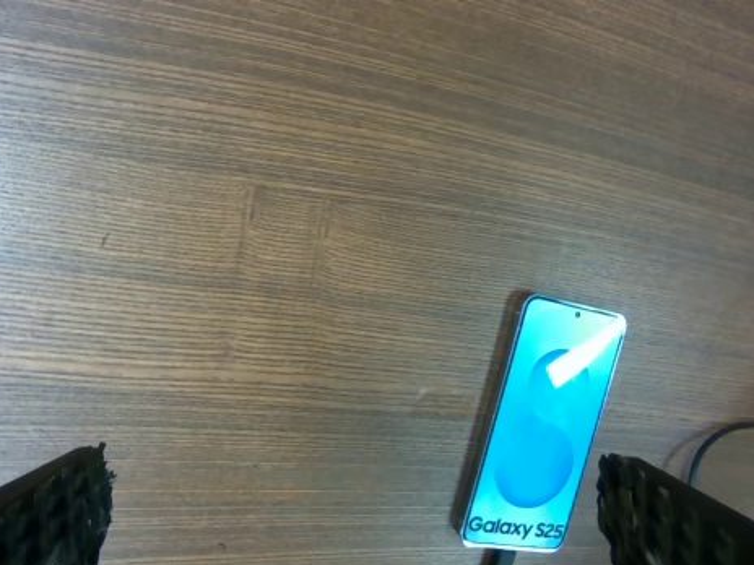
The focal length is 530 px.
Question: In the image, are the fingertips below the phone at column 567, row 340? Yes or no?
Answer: Yes.

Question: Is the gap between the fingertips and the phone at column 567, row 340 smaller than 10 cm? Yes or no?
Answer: No.

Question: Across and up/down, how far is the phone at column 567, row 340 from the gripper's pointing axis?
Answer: Right: 11.4 cm, down: 8.1 cm.

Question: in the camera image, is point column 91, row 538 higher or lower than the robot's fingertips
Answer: Lower.

